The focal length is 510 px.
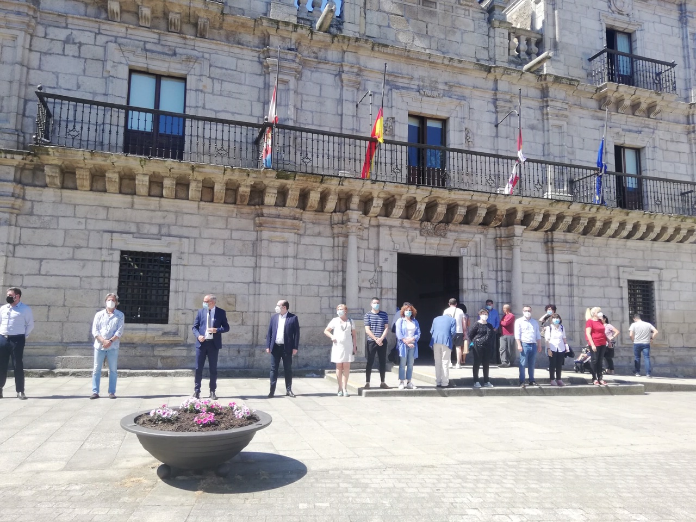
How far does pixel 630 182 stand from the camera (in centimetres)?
1683

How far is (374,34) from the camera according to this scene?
14422mm

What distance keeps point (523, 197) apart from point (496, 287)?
8.62 ft

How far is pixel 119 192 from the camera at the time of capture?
11602mm

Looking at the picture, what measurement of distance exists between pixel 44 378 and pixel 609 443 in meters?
10.4

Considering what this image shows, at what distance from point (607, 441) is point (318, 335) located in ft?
24.1

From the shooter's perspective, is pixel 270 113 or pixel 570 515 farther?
pixel 270 113

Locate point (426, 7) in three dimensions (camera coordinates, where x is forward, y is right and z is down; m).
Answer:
(15.04, 2.32, -7.47)

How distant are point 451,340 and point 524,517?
5.96 meters

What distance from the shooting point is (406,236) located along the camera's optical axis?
13.9 metres

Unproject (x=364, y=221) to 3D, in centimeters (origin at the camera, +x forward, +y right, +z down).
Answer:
(1340, 44, -104)

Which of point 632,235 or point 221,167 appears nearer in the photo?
point 221,167

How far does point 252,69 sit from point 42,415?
9460 mm

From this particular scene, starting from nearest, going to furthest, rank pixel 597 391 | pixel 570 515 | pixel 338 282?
pixel 570 515 < pixel 597 391 < pixel 338 282

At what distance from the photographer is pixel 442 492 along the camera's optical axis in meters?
4.46

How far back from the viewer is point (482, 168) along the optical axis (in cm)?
1481

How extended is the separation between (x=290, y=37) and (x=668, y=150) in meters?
13.3

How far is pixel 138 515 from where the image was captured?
3.81m

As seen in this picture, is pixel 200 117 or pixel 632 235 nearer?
pixel 200 117

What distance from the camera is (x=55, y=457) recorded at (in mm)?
5215

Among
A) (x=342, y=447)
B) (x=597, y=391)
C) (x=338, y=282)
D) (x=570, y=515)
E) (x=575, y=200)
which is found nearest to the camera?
(x=570, y=515)

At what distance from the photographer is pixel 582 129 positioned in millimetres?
16328

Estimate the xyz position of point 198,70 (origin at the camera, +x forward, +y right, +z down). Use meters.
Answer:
(12.66, -3.72, -4.74)
